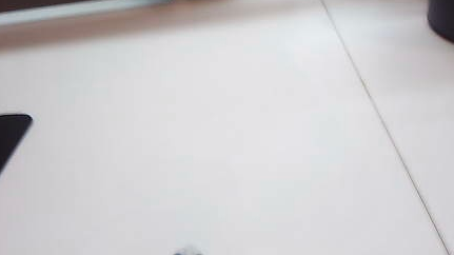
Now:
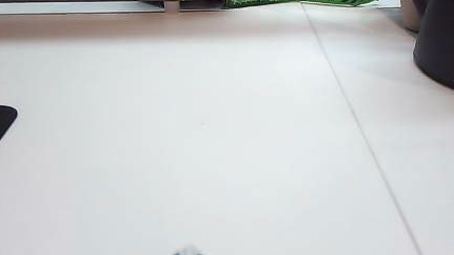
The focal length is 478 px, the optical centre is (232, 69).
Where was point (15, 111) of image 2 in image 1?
[30, 118]
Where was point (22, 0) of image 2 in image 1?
[33, 7]
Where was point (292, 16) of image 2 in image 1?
out of view
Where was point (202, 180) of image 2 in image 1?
[211, 169]
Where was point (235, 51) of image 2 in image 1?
[242, 34]
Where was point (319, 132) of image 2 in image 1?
[329, 108]
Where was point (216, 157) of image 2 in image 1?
[224, 144]
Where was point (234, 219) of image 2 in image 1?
[243, 206]
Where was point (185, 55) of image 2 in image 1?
[193, 44]
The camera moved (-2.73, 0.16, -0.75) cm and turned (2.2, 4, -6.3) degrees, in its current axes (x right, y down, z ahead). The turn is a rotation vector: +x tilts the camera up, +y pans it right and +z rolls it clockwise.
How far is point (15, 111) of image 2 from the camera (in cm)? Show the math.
Same point in image 1: (30, 118)
Lens distortion: small
Without the rotation = (30, 118) rotated by (-2.2, -4, 6.3) degrees = (-17, 113)
Shift in x = -17 - 15 = -32 px
Pixels from centre = -17 - 232 = -249 px
Depth = (focal length * move right - pixels from centre * move ahead) / shift = (478 * (-2.73) - (-249) * (-0.75)) / (-32) = (-1304.94 - 186.75) / (-32) = -1491.69 / (-32) = 46.6 cm
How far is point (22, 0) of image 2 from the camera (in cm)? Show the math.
Same point in image 1: (33, 7)
Lens distortion: small
Without the rotation = (33, 7) rotated by (-2.2, -4, 6.3) degrees = (1, 0)
Shift in x = 1 - 22 = -21 px
Pixels from centre = 1 - 232 = -231 px
Depth = (focal length * move right - pixels from centre * move ahead) / shift = (478 * (-2.73) - (-231) * (-0.75)) / (-21) = (-1304.94 - 173.25) / (-21) = -1478.19 / (-21) = 70.4 cm
